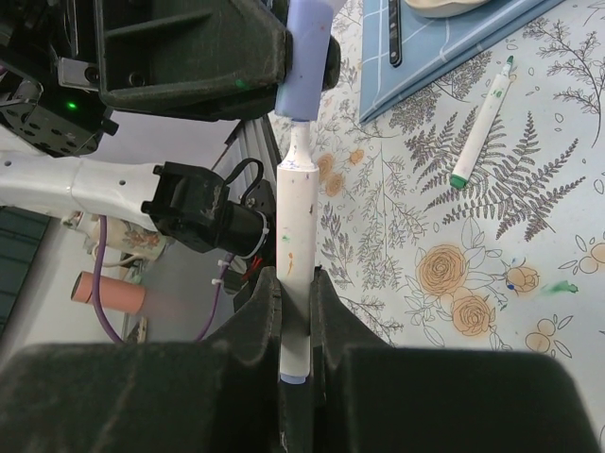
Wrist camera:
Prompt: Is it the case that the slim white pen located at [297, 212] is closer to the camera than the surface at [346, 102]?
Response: Yep.

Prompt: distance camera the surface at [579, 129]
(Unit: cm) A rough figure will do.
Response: Maybe 23 cm.

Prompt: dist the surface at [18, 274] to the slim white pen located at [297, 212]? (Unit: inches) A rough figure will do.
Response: roughly 102 in

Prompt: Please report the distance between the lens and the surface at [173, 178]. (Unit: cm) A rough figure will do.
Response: 40 cm.

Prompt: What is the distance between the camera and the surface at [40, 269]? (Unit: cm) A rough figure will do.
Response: It's about 227 cm away.

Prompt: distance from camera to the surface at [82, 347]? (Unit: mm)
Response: Close to 35 mm.

